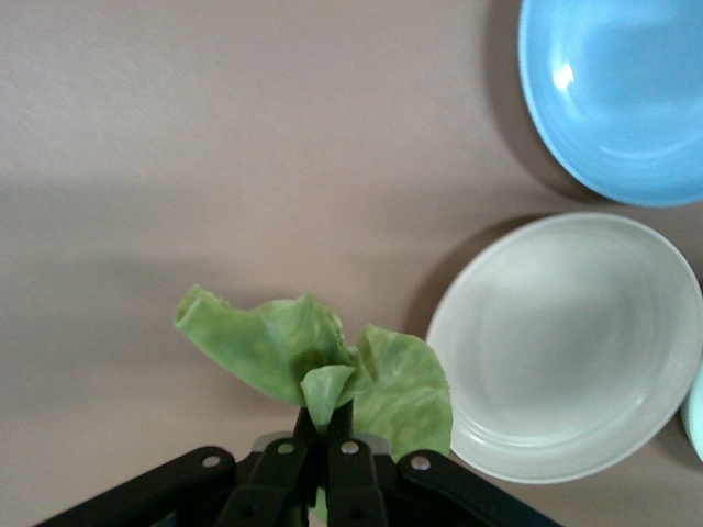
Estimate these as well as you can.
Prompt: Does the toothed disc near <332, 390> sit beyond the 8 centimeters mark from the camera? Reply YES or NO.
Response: no toothed disc in this image

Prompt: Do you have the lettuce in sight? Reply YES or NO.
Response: YES

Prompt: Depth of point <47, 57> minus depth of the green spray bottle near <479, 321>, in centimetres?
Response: no green spray bottle visible

